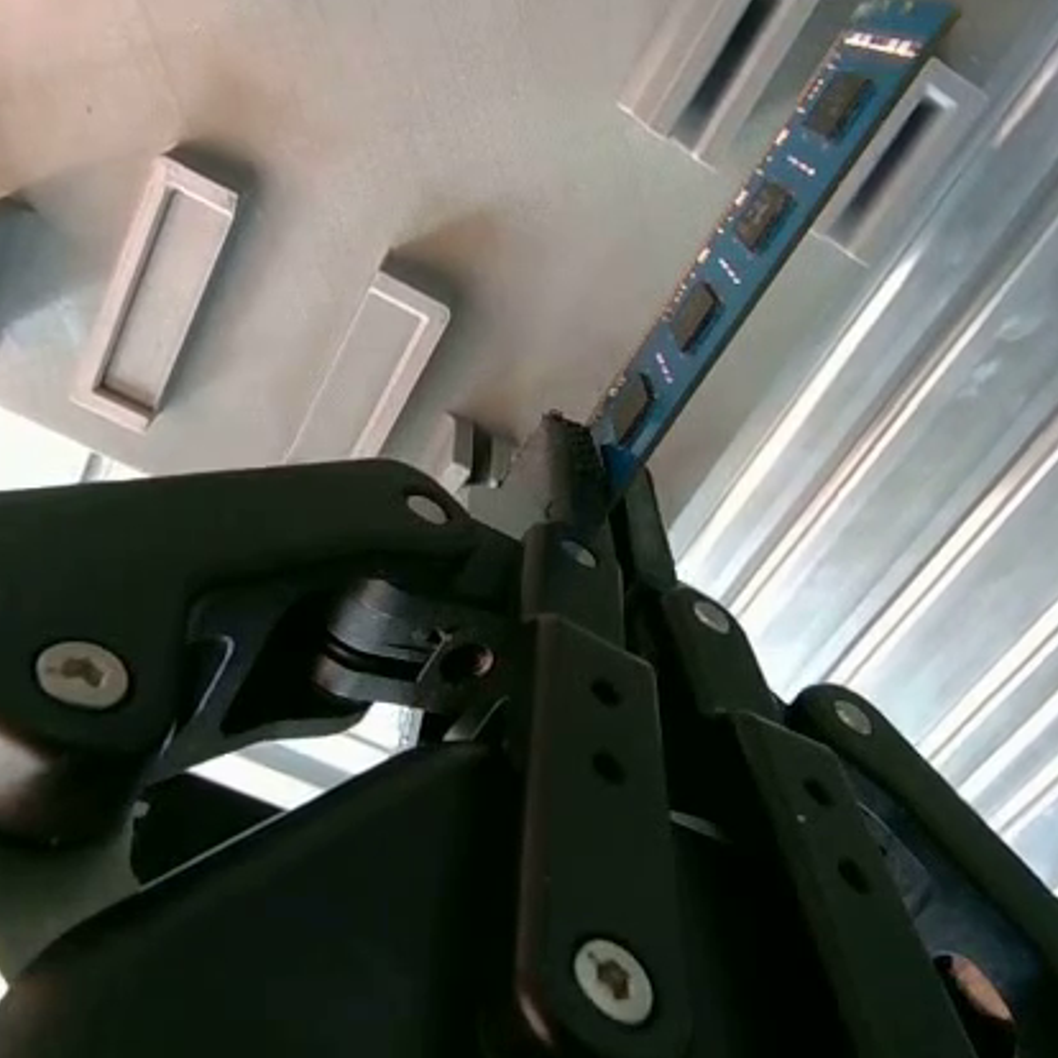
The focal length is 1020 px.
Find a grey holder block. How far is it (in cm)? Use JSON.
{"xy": [185, 218], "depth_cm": 20.1}
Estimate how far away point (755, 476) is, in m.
0.248
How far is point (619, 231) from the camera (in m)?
0.212
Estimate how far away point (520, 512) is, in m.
0.149
